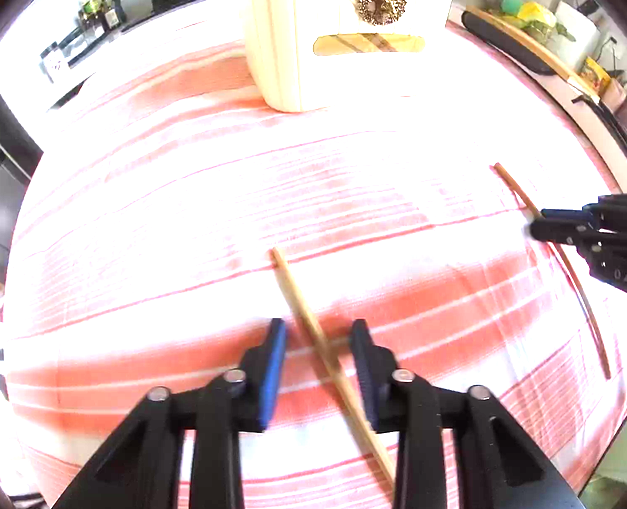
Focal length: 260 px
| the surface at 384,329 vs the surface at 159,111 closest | The surface at 384,329. |
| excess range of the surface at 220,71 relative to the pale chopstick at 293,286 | 8.9 cm. |
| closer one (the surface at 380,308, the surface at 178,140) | The surface at 380,308. |
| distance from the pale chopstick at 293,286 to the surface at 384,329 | 5.1 cm. |
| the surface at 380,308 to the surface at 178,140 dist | 19.3 cm. |
